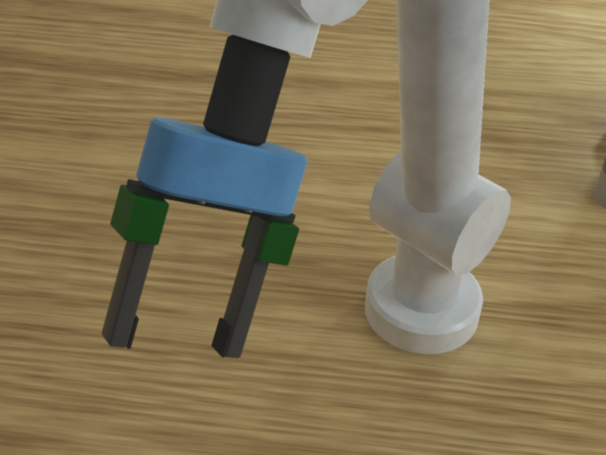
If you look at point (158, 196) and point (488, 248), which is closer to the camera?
point (158, 196)

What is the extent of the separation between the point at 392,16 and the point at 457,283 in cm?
64.0

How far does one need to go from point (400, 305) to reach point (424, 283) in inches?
1.68

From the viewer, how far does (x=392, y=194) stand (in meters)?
0.809

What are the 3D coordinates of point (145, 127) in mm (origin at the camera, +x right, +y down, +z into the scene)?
(-195, -124, 1143)

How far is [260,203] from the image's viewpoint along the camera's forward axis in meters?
0.592

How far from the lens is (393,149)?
1.128 metres

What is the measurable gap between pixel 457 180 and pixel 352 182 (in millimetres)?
327

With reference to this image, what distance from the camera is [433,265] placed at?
2.731ft

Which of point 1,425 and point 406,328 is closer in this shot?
point 1,425

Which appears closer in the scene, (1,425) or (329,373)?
(1,425)

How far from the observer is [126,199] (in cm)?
57.0

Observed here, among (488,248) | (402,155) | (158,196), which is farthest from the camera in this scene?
(488,248)

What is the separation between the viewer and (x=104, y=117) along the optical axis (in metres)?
1.157

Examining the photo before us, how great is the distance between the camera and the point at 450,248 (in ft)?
2.563

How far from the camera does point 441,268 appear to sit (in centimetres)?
83.4

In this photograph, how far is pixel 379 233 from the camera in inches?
39.77

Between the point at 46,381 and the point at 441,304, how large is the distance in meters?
0.372

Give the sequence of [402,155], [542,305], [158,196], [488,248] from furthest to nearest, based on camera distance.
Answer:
[542,305] → [488,248] → [402,155] → [158,196]

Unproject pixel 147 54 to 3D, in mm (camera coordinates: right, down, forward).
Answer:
(-216, -240, 1275)

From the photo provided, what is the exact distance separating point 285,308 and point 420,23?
14.54 inches

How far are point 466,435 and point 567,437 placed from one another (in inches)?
3.52

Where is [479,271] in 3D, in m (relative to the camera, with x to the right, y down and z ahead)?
(0.187, 0.046, 0.970)
